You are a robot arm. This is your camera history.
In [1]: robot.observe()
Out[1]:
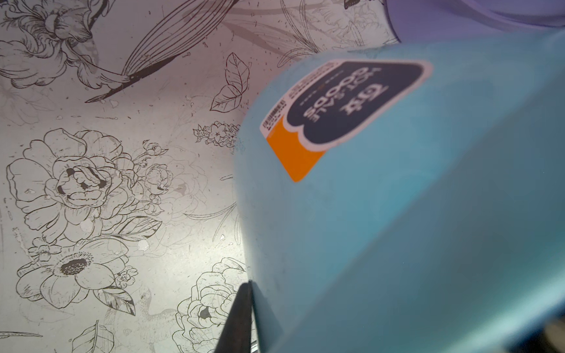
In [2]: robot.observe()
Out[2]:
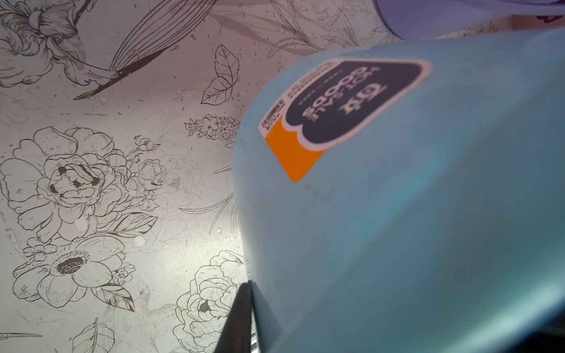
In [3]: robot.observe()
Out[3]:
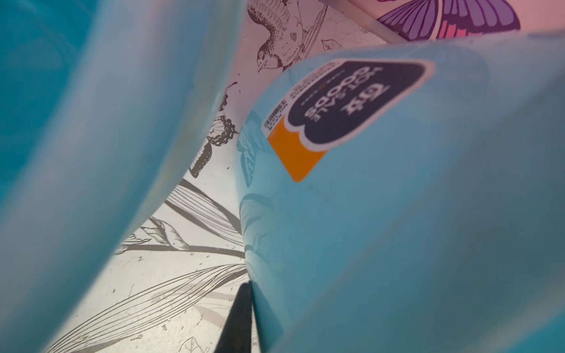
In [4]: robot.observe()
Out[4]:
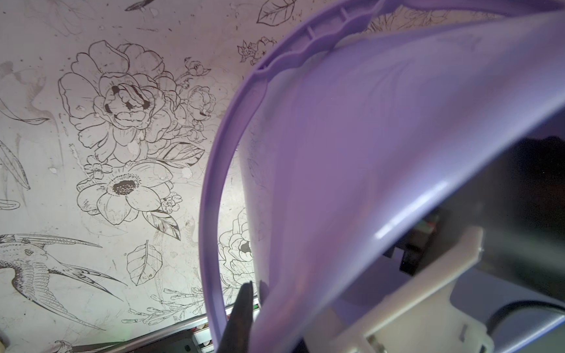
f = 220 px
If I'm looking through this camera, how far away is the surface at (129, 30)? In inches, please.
It's about 7.4 in away.
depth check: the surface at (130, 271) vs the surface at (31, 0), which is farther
The surface at (130, 271) is the more distant one.
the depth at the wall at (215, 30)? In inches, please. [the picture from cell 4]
Estimated at 8.1 in.
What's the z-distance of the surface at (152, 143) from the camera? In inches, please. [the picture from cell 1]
The camera is 8.9 in from the surface at (152, 143).
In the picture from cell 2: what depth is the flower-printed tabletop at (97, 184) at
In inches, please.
Roughly 8.3 in from the viewpoint.
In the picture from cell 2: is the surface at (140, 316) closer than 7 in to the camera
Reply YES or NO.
NO
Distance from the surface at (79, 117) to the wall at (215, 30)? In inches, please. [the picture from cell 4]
I get 6.1 in.
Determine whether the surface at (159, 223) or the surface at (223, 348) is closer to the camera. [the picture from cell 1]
The surface at (223, 348) is closer.
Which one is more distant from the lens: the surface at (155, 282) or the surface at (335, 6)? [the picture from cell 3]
The farther one is the surface at (335, 6).
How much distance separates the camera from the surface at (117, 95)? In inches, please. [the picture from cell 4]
Around 7.9 in.
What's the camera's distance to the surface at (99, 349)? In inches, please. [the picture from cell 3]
Estimated at 6.9 in.
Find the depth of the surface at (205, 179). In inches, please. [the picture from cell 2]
Depth: 10.0 in.
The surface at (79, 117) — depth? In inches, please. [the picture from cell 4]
Its depth is about 7.7 in.
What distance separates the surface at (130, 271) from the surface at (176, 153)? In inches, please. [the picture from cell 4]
Close to 5.8 in.
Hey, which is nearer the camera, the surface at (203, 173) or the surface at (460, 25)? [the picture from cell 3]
Closer: the surface at (203, 173)
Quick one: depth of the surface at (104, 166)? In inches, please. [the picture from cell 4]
Looks like 8.4 in.
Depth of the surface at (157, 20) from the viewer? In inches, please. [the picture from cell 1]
Roughly 8.3 in from the viewpoint.
